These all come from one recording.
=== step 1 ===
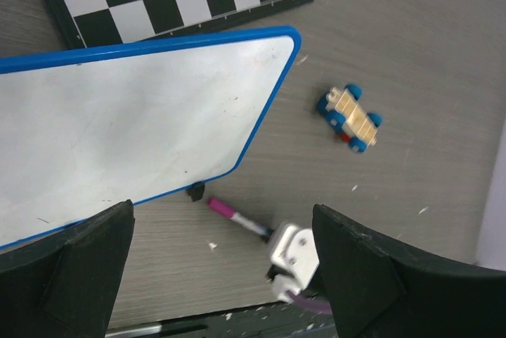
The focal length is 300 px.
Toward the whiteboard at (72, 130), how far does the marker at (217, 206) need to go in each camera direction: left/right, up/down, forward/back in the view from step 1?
87 millimetres to the left, 71 millimetres up, 204 millimetres back
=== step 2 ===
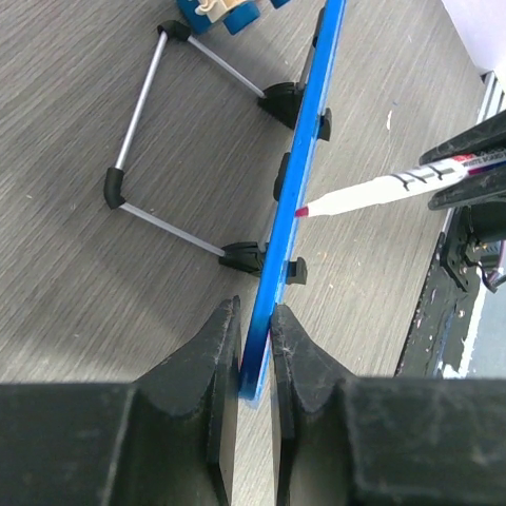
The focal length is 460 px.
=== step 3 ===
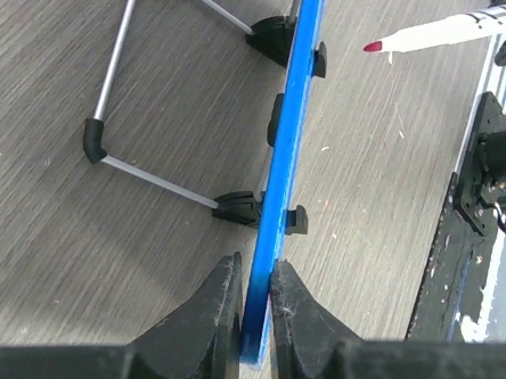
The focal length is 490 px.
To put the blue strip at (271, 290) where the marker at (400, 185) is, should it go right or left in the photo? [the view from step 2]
right
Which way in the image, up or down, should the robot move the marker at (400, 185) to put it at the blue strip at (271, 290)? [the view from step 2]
down
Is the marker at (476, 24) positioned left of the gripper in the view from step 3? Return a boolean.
false
